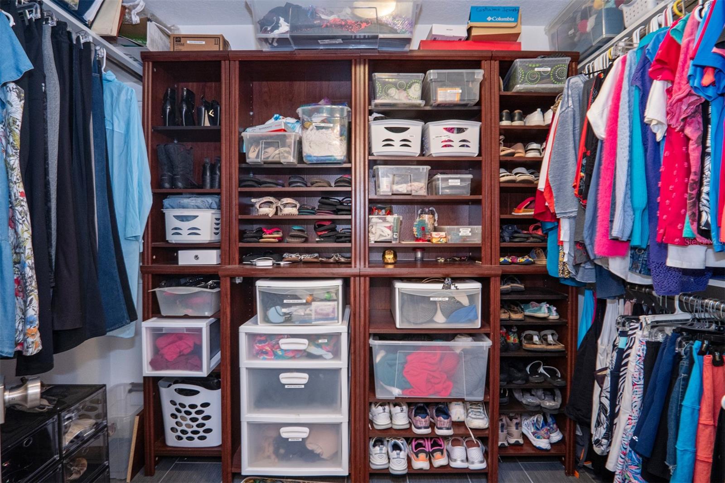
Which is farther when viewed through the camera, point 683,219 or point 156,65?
point 156,65

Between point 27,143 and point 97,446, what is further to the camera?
point 97,446

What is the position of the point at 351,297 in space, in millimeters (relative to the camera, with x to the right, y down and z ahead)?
(-59, 294, 2045)

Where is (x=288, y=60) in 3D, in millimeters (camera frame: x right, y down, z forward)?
(-397, -977, 2082)

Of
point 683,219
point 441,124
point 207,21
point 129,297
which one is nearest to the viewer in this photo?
point 683,219

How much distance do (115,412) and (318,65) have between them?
2261 mm

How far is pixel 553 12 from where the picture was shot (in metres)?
2.38

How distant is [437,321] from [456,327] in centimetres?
10

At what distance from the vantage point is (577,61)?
208 centimetres

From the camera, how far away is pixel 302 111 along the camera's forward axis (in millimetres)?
2094

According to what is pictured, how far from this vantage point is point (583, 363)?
1.98 metres

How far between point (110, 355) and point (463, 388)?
223 centimetres

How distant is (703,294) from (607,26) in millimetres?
1335

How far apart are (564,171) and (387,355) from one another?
125 cm

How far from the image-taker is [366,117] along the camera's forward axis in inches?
80.5

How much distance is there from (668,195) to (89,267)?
210 cm

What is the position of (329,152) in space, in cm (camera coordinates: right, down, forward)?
(-18, -47, 207)

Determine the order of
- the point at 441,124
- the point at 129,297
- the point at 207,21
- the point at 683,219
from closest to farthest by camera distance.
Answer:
1. the point at 683,219
2. the point at 129,297
3. the point at 441,124
4. the point at 207,21

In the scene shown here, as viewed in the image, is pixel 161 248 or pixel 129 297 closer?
pixel 129 297

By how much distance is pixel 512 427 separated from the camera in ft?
7.34

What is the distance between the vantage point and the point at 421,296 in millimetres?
2041

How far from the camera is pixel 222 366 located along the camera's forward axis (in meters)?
2.05

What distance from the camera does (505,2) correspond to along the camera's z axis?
2.30 metres
